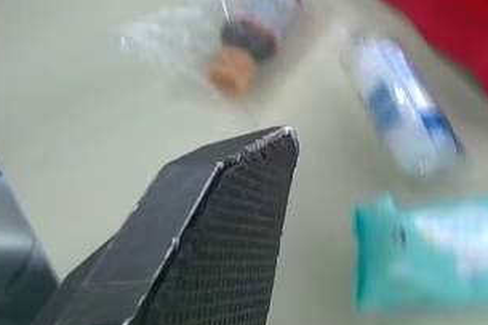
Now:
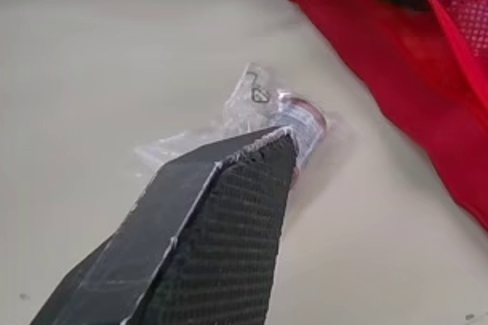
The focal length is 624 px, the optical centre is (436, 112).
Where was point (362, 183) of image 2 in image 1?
[338, 44]
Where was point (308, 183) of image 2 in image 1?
[287, 49]
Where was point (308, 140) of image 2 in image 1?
[281, 8]
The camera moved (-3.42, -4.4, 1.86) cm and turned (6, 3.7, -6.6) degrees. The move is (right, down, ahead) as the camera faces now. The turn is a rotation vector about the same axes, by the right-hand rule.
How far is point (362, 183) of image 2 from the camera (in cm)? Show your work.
Match in image 1: (338, 44)
Lens distortion: small
Without the rotation = (338, 44) rotated by (-6, -3.7, 6.6) degrees = (302, 96)
Parallax in y = 96 - 183 = -87 px
Pixels from centre = 96 - 112 = -16 px
Depth = (focal length * move down - pixels from centre * move ahead) / parallax = (624 * (-4.4) - (-16) * 1.86) / (-87) = (-2745.6 - (-29.76)) / (-87) = -2715.84 / (-87) = 31.2 cm
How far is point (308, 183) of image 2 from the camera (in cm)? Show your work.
Match in image 1: (287, 49)
Lens distortion: small
Without the rotation = (287, 49) rotated by (-6, -3.7, 6.6) degrees = (249, 95)
Parallax in y = 95 - 183 = -88 px
Pixels from centre = 95 - 112 = -17 px
Depth = (focal length * move down - pixels from centre * move ahead) / parallax = (624 * (-4.4) - (-17) * 1.86) / (-88) = (-2745.6 - (-31.62)) / (-88) = -2713.98 / (-88) = 30.8 cm
